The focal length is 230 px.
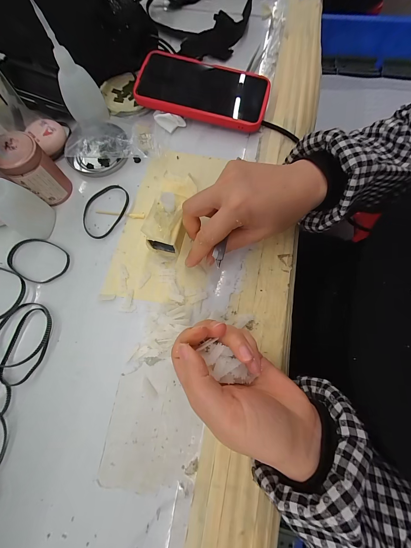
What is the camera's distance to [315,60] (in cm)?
34.6

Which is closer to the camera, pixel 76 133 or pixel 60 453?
pixel 60 453

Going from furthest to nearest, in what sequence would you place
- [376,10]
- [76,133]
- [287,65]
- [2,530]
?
[376,10] → [287,65] → [76,133] → [2,530]

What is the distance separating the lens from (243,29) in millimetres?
348

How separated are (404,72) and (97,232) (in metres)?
0.786

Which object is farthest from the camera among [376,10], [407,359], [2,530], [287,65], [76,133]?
[376,10]

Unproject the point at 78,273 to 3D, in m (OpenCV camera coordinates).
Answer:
(-0.139, -0.001, 0.252)

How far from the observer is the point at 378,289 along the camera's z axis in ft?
0.905

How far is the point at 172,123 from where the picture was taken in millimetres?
300

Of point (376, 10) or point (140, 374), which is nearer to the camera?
point (140, 374)

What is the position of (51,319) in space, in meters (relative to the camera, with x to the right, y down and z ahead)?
(-0.160, 0.047, 0.239)

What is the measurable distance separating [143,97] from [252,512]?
44.4cm

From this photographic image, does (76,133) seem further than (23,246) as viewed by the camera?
Yes

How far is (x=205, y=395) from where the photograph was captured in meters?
0.149

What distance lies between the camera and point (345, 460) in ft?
0.478

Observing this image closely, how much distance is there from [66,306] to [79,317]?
0.019 metres

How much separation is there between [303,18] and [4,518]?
70.9 centimetres

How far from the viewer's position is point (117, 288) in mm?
247

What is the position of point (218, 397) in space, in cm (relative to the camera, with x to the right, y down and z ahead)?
(0.8, 8.0, 14.9)

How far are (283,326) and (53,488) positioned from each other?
0.825 ft

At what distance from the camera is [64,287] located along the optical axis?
0.247 m

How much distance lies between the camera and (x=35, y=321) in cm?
23.6

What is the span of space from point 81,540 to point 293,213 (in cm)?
32.8
